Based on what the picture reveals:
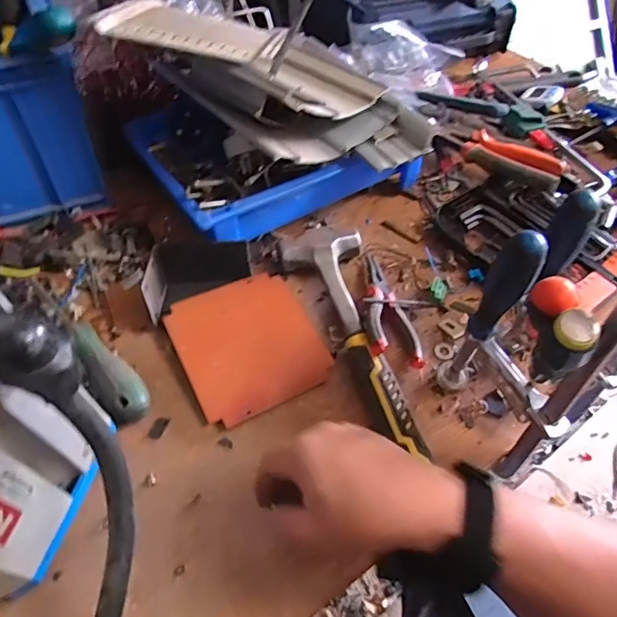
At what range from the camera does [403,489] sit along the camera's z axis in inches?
11.68

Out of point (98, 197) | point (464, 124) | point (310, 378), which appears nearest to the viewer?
point (310, 378)

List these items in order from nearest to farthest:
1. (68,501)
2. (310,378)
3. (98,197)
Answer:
1. (68,501)
2. (310,378)
3. (98,197)

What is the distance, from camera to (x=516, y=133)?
0.68m

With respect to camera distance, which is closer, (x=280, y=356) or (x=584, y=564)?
(x=584, y=564)

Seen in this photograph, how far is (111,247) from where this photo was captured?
582mm

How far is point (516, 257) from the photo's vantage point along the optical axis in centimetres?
34.9

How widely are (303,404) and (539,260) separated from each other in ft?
0.79

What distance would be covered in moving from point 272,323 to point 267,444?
0.12 m

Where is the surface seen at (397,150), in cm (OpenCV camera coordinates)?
(9.7, -17.1, 53.8)

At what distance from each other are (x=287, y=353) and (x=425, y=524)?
0.765ft

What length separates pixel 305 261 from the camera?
0.56 meters

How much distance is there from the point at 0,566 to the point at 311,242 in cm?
36.5

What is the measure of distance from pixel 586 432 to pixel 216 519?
103.6cm

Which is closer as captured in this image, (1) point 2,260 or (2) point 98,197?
(1) point 2,260

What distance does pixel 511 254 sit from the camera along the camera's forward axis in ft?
1.15

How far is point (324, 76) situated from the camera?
0.57 metres

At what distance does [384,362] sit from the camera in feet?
1.55

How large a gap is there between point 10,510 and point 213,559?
140 millimetres

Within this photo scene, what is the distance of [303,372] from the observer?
481 millimetres

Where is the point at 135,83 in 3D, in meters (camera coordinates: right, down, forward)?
(-0.210, -0.277, 0.638)

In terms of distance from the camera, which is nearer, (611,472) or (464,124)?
(464,124)

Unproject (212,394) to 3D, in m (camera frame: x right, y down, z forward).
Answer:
(-0.084, 0.076, 0.469)
